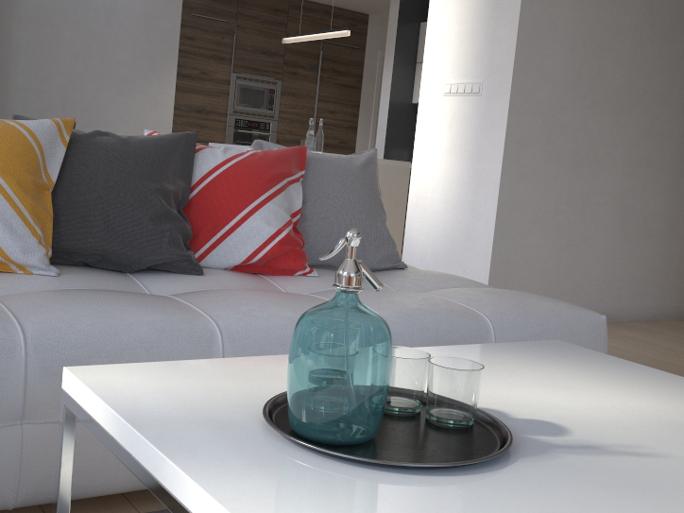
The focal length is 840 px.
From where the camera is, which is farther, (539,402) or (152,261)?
(152,261)

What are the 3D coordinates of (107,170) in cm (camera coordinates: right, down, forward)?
(-65, -24, 232)

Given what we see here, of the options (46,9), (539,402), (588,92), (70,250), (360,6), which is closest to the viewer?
(539,402)

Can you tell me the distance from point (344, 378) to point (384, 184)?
522 cm

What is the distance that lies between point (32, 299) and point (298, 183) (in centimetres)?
110

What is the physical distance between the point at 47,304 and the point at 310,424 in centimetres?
97

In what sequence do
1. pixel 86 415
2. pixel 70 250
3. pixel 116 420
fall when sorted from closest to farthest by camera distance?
pixel 116 420 → pixel 86 415 → pixel 70 250

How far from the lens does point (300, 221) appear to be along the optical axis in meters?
2.73

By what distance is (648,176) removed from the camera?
5084mm

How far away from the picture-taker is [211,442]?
100cm

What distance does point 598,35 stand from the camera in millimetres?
4654

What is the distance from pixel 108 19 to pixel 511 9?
188 inches

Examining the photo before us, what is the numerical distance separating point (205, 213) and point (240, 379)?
126 centimetres

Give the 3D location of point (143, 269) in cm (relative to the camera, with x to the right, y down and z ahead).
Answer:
(-56, 4, 238)

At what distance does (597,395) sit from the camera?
141cm

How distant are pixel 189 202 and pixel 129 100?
5.98 m

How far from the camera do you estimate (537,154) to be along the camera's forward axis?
4.52 meters

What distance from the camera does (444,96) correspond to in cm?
477

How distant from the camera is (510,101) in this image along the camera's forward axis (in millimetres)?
4350

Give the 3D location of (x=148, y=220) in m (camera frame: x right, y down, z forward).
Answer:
(-0.53, -0.10, 2.31)

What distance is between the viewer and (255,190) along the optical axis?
2.55m

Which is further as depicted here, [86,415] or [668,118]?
[668,118]

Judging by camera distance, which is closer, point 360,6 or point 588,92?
point 588,92
